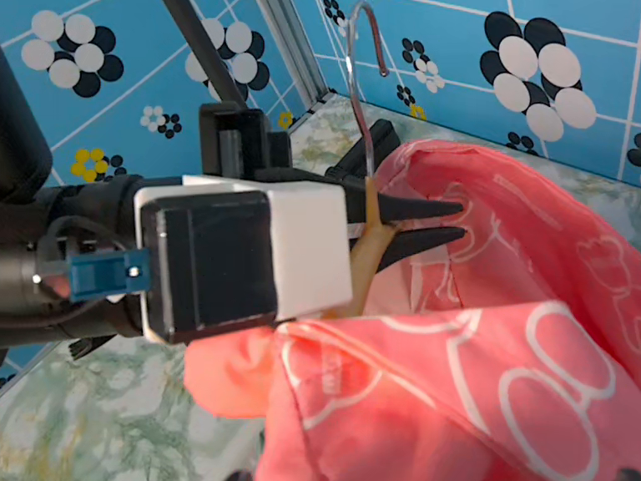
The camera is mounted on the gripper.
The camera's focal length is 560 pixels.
* **the point at 342,426 depth value (millimeters):** 136
* **the point at 519,78 z distance from camera (millimeters):** 673
* **the point at 65,240 depth value (millimeters):** 225
* **the point at 171,449 distance from viewpoint (millimeters):** 639
* **line length the point at 466,464 to the point at 7,7 (millimeters):** 791
* **the point at 487,419 observed depth (millimeters):** 127
